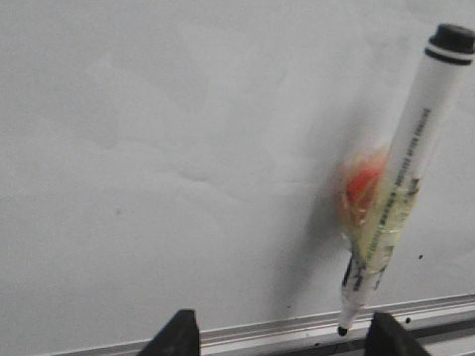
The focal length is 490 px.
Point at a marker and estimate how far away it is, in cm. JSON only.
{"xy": [449, 50], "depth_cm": 15.3}
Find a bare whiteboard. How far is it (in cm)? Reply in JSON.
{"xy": [161, 134], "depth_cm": 15.9}
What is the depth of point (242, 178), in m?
0.182
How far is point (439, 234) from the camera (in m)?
0.254
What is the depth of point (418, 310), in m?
0.289
